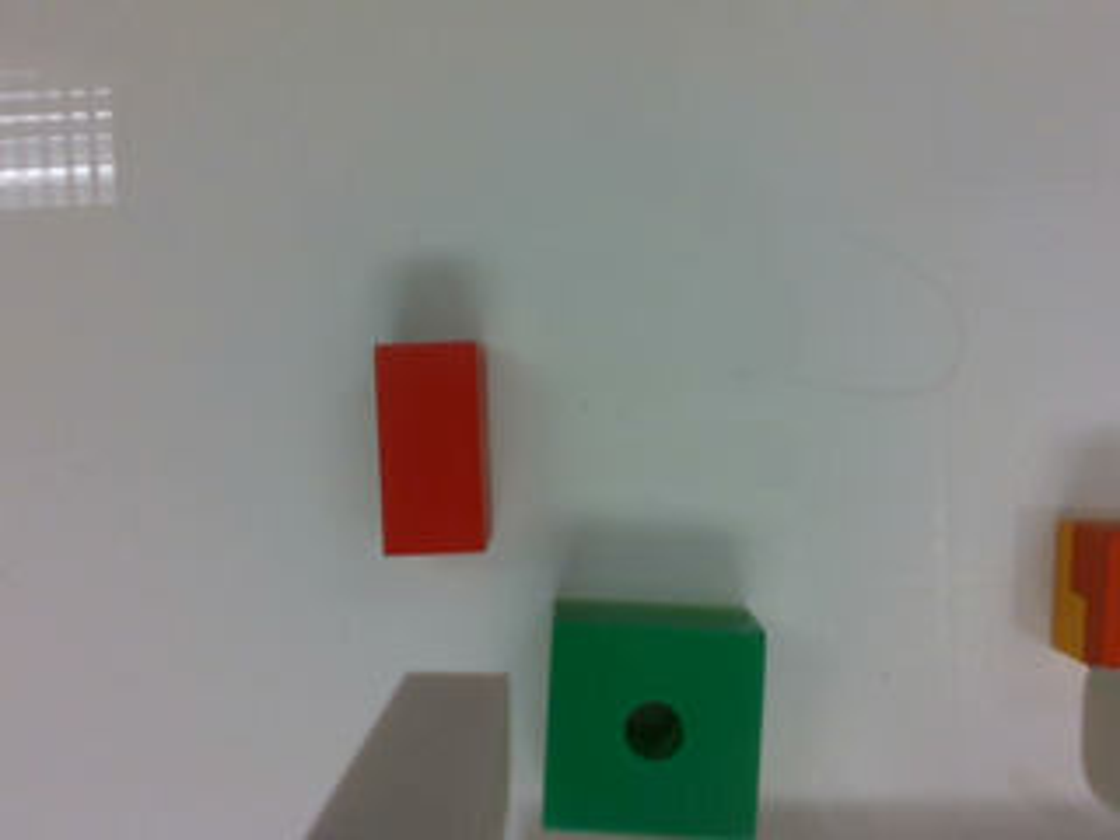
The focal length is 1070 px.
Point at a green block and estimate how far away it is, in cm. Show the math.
Location: (659, 684)
Edges: (552, 714), (762, 725)
Span in pixels = √((762 - 552)² + (725 - 714)²) = 210 px
True span ≈ 5.9 cm
Distance from the camera = focal length · true span / span in pixels = 1070 · 5.9 / 210 = 30.1 cm
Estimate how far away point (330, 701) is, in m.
0.331
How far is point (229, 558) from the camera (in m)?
0.328
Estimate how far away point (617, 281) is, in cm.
32.3
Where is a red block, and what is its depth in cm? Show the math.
Location: (432, 446)
Edges: (429, 343), (437, 549)
Span in pixels = √((437 - 429)² + (549 - 343)²) = 206 px
True span ≈ 5.8 cm
Distance from the camera = focal length · true span / span in pixels = 1070 · 5.8 / 206 = 30.1 cm
